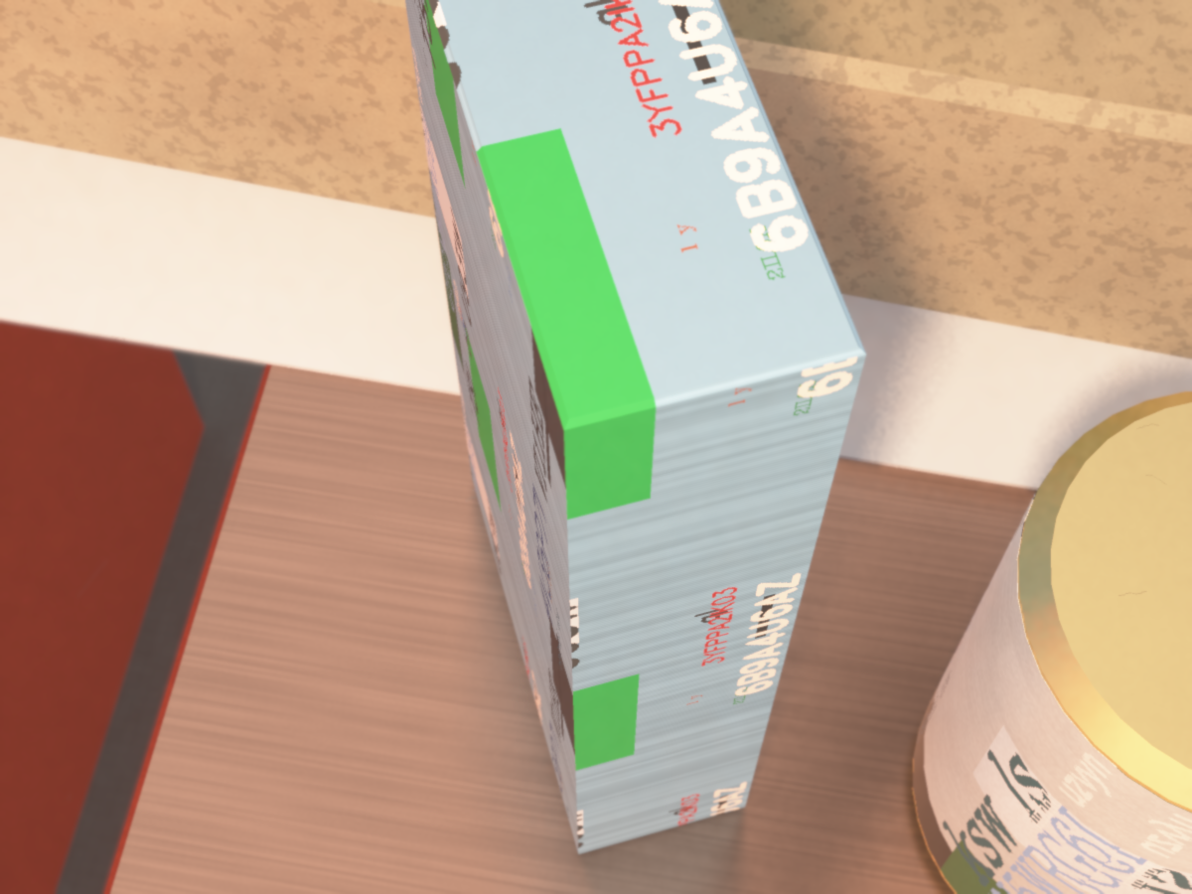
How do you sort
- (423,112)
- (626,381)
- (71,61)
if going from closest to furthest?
(626,381) → (423,112) → (71,61)

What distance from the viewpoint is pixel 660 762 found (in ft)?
1.031

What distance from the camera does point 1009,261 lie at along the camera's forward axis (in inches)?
15.41

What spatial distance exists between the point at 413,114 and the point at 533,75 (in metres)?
0.183

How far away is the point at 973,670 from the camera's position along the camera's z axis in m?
0.299

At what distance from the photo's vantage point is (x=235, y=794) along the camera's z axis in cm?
36.1

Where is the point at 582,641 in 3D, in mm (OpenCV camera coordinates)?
(-2, 28, 251)

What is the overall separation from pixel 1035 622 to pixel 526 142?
0.367 feet

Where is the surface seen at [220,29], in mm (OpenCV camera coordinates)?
(-83, -92, 381)

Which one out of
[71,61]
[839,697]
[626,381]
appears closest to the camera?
[626,381]

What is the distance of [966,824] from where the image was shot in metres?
0.322

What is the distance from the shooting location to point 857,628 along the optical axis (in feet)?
1.241

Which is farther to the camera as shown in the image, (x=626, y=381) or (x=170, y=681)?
(x=170, y=681)

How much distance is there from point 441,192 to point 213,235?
0.534 ft

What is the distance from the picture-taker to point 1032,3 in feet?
1.497

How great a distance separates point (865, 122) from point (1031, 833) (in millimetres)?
150

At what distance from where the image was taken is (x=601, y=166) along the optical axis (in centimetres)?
20.9

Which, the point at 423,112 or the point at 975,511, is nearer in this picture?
the point at 423,112

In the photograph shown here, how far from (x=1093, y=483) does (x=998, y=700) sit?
0.040 m

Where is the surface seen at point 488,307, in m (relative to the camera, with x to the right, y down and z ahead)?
(-0.015, -0.020, 0.248)

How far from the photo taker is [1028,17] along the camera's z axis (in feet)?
1.490

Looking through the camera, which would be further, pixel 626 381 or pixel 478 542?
pixel 478 542

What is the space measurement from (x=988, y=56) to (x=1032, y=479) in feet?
0.397
